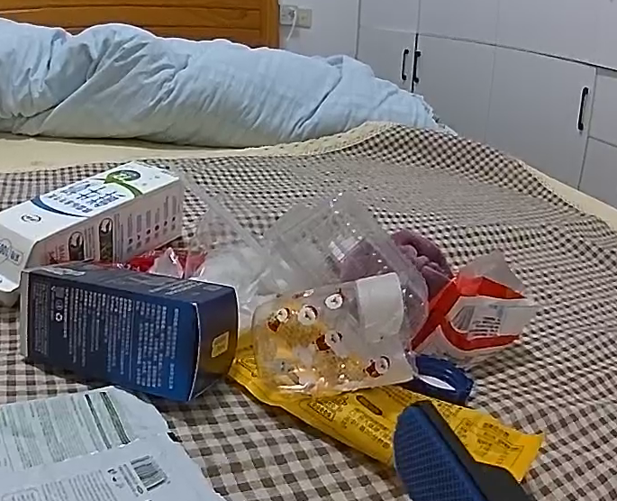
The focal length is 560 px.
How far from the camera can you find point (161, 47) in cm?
98.1

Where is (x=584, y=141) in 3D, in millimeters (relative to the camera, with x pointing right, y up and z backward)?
(821, 304, -1457)

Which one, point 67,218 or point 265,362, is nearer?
point 265,362

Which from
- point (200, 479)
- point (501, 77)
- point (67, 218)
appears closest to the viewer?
point (200, 479)

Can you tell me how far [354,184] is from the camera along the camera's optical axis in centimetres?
87.1

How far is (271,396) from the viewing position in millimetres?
330

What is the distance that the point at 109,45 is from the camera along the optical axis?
3.131 feet

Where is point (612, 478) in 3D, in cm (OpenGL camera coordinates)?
(21.2, -14.4, -30.7)

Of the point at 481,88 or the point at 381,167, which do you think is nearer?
the point at 381,167

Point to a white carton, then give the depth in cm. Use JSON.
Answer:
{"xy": [87, 223], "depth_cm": 44.3}

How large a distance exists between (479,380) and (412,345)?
0.06 metres

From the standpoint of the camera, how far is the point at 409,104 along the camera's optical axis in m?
1.16

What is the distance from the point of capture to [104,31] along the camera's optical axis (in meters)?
0.97

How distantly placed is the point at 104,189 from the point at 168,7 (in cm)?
166.5

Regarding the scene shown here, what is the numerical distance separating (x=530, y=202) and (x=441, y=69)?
3.979 ft

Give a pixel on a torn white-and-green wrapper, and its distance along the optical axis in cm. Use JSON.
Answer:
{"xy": [69, 488], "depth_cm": 23.5}

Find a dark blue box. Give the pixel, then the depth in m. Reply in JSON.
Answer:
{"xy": [128, 326], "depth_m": 0.306}

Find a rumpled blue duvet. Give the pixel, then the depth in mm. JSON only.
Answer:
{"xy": [87, 83], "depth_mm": 959}

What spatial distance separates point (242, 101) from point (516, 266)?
611mm

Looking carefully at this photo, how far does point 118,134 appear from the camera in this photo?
1.00 m

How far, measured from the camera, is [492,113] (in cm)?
177.5
